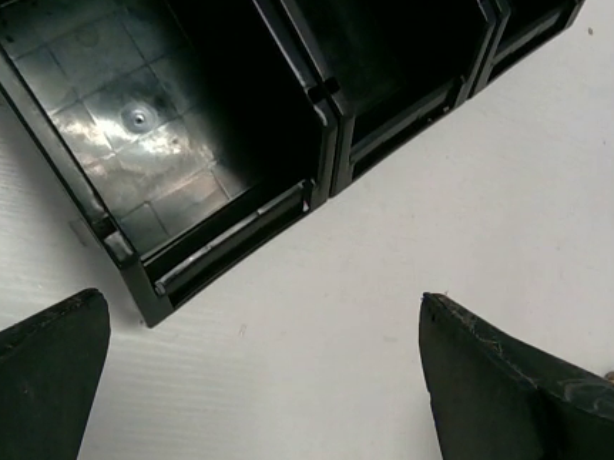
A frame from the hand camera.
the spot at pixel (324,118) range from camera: 10in
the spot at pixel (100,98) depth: 11in
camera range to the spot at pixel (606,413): 3in
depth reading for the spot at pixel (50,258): 11in
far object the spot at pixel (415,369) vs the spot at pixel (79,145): The spot at pixel (415,369)
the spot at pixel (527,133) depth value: 17in
